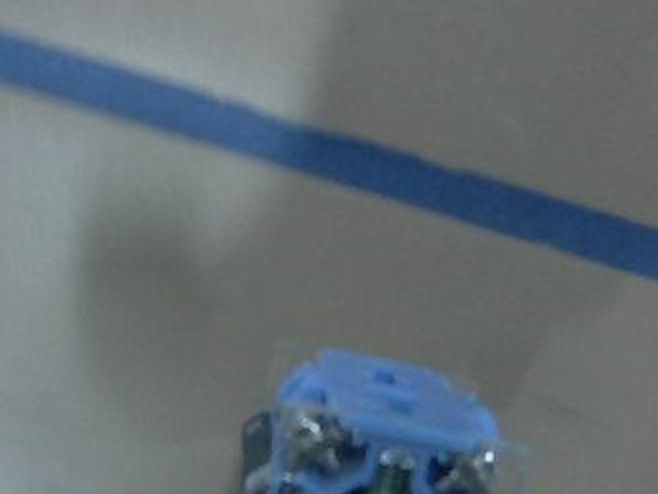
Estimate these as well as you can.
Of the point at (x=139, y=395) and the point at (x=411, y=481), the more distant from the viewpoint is the point at (x=139, y=395).
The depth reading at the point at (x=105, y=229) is eighteen centimetres.
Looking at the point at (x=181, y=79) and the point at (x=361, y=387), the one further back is the point at (x=181, y=79).
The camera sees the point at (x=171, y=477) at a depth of nineteen centimetres.
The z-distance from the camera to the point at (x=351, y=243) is eighteen centimetres.
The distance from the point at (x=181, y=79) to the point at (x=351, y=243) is five centimetres.
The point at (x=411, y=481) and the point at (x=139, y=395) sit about eight centimetres from each other.
